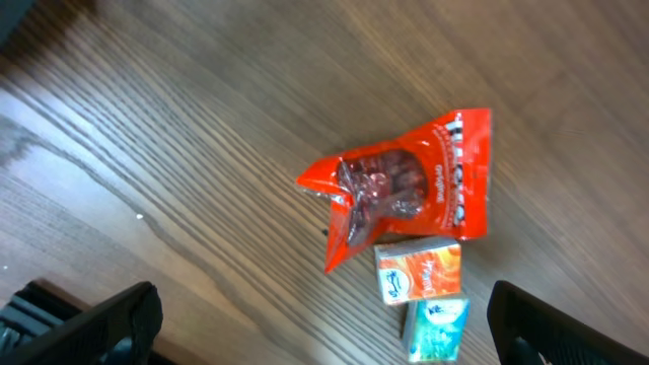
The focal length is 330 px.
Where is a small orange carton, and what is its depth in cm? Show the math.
Pixel: (418, 264)
Endpoints: (377, 276), (459, 264)
Size in the image = sqrt((459 - 377)^2 + (276 - 264)^2) = 83 px
True size: about 7.4 cm
Depth = focal length * true size / size in the image = 330 * 7.4 / 83 = 29.4 cm
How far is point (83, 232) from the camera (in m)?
0.29
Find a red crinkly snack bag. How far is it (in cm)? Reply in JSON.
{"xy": [404, 186], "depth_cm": 24.5}
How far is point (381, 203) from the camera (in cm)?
24.6
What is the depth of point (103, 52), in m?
0.25
